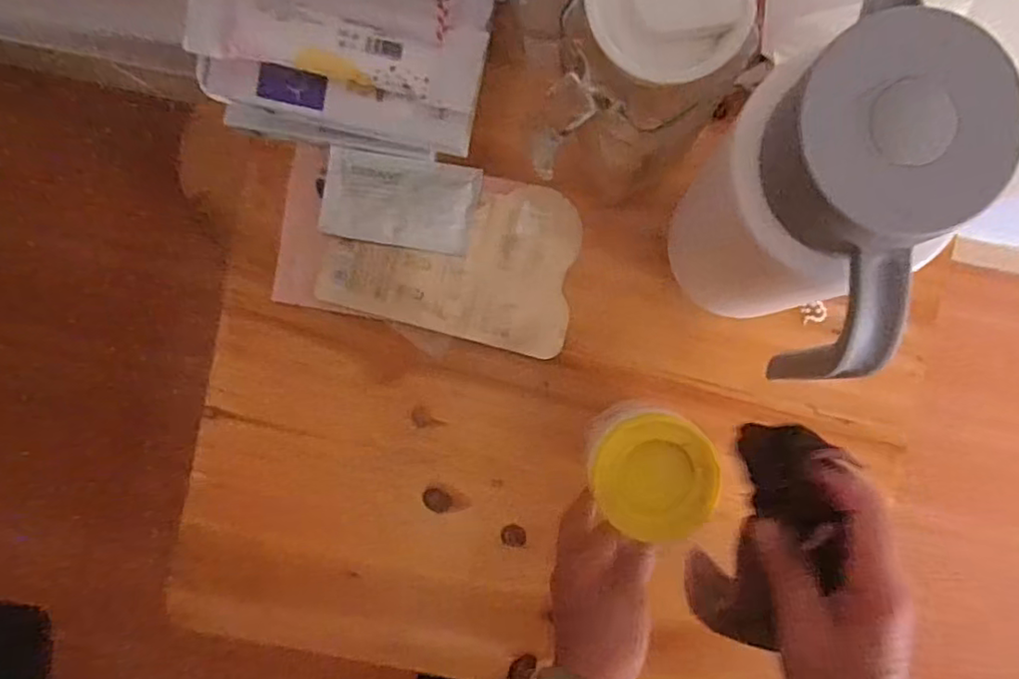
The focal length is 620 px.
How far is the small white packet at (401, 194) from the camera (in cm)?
49.2
